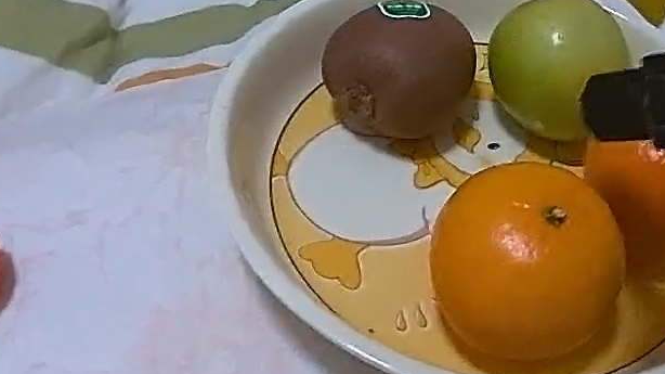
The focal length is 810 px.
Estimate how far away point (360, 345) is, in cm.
20.9
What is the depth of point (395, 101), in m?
0.277
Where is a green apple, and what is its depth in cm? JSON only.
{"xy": [560, 39], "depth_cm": 26.7}
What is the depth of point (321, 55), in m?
0.309
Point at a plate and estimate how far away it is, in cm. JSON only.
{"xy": [326, 210], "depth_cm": 27.6}
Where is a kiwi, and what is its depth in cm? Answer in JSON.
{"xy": [398, 68], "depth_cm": 27.5}
